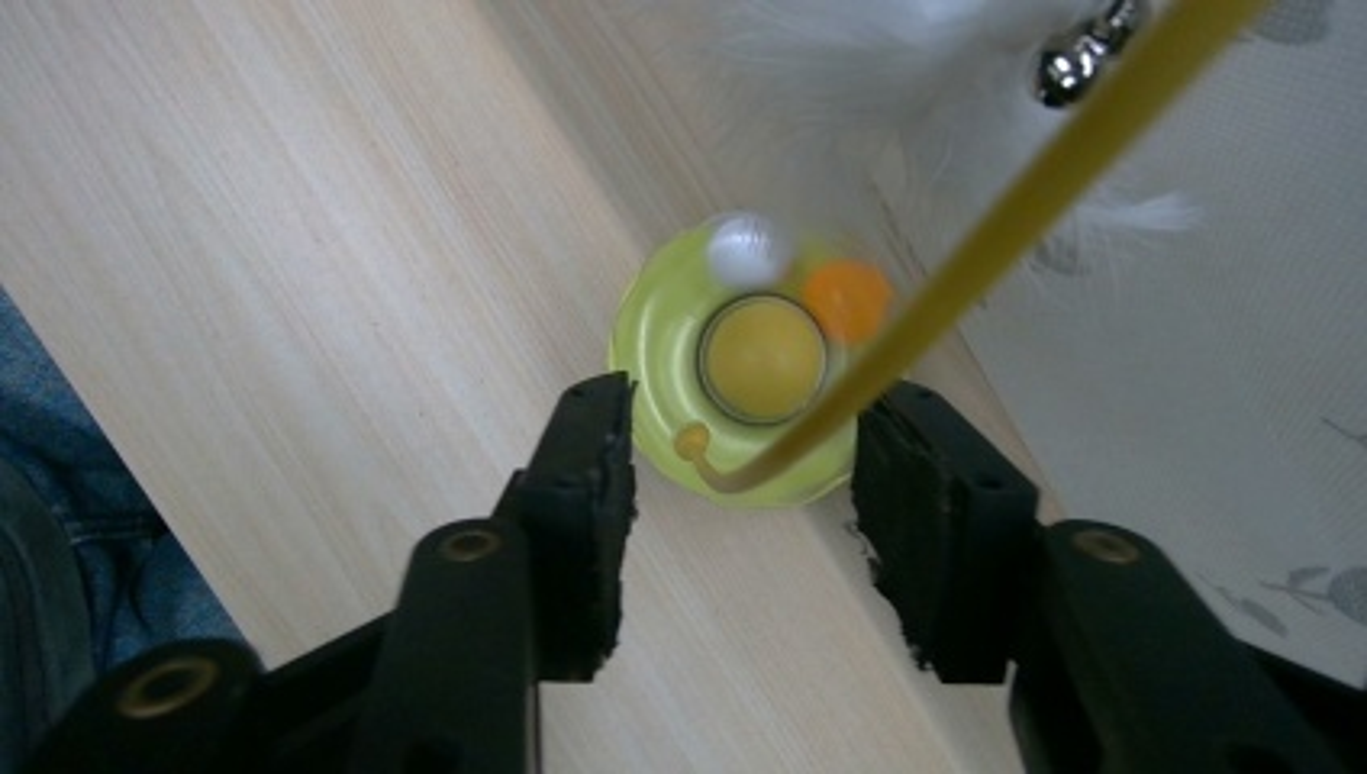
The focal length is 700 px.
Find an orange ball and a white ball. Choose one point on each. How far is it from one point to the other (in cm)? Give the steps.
Orange ball: at (846, 291), depth ≈ 19.0 cm
White ball: at (746, 246), depth ≈ 18.7 cm
Difference in the image plane ≈ 3.0 cm
Depth difference = 19.0 − 18.7 = 0.3 cm
Distance = √(difference in the image plane² + depth difference²) = √(3.0² + 0.3²) = 3.0 cm
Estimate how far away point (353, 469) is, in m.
0.24
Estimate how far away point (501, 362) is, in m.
0.25
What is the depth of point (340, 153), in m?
0.24
